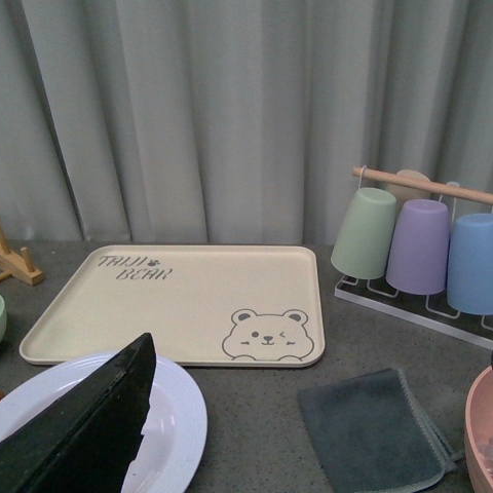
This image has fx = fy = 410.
Q1. How far left or right of the fingertips is the plate at (164, 464)? Report lengths in inches. Round it. Tell me briefly.
A1. Maybe 4 inches left.

Q2. how far ahead of the gripper tips is the plate at (164, 464) along its axis
Report lengths in inches. Round it. Answer in a sentence.
A2. It's 6 inches.

Q3. State the up/down offset of the plate at (164, 464) from the gripper's pointing line in the gripper's frame. Report lengths in inches. Round it. Tell me briefly.
A3. A correction of 11 inches down.

